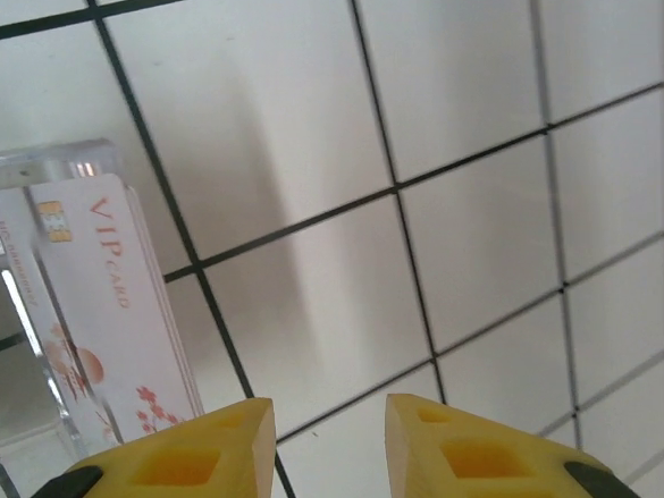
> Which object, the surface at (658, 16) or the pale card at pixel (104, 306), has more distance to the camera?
surface at (658, 16)
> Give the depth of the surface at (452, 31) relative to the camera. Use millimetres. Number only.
212
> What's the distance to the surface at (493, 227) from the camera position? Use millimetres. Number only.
248
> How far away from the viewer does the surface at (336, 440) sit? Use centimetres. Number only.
23.6
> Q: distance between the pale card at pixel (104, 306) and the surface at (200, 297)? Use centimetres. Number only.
6.8
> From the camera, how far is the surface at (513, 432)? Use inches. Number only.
2.8
